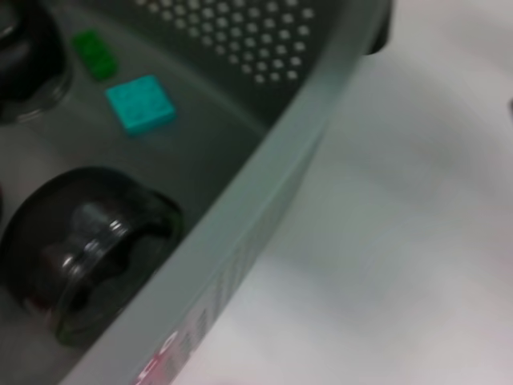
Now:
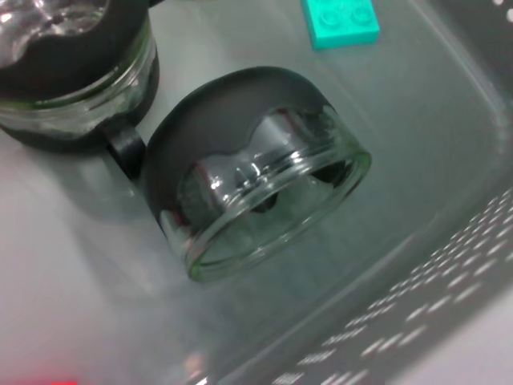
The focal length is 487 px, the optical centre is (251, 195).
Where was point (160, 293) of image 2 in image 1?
[49, 367]
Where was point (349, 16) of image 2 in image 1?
[146, 106]
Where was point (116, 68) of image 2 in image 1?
out of view
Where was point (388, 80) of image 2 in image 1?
[191, 145]
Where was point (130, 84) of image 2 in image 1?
out of view
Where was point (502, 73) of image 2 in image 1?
[270, 118]
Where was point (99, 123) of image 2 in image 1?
out of view
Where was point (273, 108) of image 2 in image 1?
[86, 198]
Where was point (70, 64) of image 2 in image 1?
out of view
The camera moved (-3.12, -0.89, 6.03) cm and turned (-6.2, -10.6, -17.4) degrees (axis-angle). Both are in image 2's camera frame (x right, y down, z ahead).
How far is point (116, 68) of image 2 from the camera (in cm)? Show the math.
Same point in image 1: out of view, so can't triangulate
Depth ≈ 16.6 cm
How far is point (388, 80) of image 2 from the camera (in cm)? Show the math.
Same point in image 1: (191, 145)
Lens distortion: small
Corrected for the turn = (191, 145) rotated by (6.2, 10.6, 17.4) degrees = (306, 89)
Parallax in x = 306 - 388 = -82 px
Pixels from centre = 306 - 251 = 55 px
Depth = (focal length * move right - pixels from centre * move ahead) / parallax = (487 * (-3.12) - 55 * 6.03) / (-82) = (-1519.44 - 331.65) / (-82) = -1851.09 / (-82) = 22.6 cm
